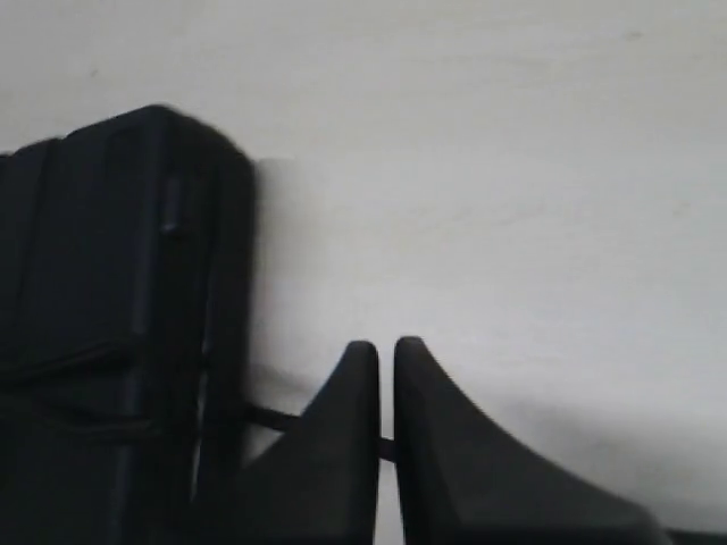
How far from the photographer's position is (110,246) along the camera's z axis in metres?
0.220

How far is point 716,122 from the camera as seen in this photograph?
0.617 ft

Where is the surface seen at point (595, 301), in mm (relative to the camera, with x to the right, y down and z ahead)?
(79, 17, 190)

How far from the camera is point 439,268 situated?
21.9 centimetres

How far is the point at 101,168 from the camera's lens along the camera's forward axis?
0.775 ft

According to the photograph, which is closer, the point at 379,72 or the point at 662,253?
the point at 662,253

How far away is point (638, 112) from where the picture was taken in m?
0.201

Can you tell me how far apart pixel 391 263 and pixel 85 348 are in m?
0.119

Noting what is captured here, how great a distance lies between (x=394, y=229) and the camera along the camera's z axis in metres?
0.233

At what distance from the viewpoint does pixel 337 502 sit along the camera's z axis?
0.194ft

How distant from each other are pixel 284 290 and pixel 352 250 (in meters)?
0.037

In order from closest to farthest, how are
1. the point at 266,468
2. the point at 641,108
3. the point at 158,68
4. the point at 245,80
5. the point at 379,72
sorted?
the point at 266,468, the point at 641,108, the point at 379,72, the point at 245,80, the point at 158,68

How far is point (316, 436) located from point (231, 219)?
0.582ft

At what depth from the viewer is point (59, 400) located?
20.7cm

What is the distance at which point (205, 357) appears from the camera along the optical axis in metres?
0.220

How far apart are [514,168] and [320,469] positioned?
172 mm

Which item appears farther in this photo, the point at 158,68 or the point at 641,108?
the point at 158,68

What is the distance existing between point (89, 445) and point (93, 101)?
0.835 ft

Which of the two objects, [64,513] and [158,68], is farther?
[158,68]

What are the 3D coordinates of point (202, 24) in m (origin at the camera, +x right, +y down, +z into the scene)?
(-0.096, -0.135, 0.338)

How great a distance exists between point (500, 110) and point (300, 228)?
0.330ft

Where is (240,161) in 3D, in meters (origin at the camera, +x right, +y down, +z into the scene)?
(-0.056, -0.040, 0.258)

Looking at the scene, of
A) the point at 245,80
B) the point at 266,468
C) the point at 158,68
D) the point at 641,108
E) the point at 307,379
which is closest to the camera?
the point at 266,468
